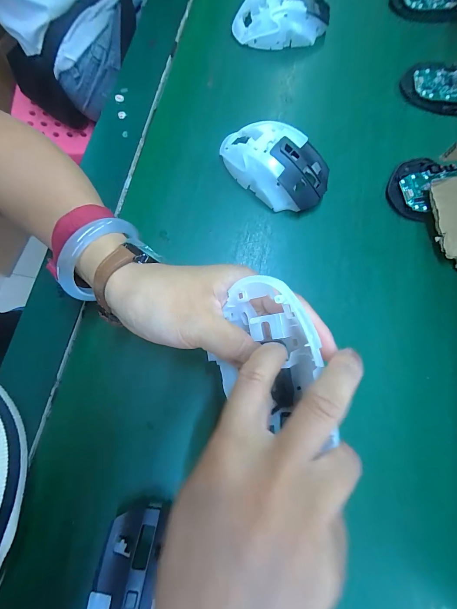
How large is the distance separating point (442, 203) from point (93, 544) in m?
0.43

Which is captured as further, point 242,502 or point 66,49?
point 66,49

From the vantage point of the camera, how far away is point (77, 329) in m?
0.26

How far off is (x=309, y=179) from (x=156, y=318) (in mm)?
210

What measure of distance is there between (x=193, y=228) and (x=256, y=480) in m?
0.23

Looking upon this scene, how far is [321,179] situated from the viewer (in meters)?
0.28

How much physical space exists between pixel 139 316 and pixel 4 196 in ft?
0.55

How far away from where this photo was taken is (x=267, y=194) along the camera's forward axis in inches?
10.97

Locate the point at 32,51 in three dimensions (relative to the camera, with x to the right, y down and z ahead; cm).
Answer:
(-34.4, -44.5, 49.1)

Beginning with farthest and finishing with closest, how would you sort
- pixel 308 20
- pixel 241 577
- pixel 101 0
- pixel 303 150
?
pixel 101 0, pixel 308 20, pixel 303 150, pixel 241 577

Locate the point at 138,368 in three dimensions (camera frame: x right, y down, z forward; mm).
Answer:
(-82, 58, 254)

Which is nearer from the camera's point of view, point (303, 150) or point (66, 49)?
point (303, 150)

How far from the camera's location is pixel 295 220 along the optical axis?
287 mm

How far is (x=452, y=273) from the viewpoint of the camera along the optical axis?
0.27 m

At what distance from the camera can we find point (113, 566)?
7.36 inches

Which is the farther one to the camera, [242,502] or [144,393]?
[144,393]

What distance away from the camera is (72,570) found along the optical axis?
0.696 feet

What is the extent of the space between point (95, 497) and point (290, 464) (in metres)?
0.19

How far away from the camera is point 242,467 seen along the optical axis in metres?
0.12

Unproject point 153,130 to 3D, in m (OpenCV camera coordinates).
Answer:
(-0.085, -0.196, 0.315)

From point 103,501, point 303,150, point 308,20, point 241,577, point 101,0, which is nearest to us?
point 241,577

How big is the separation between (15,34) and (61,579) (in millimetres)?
750

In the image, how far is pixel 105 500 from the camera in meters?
0.22
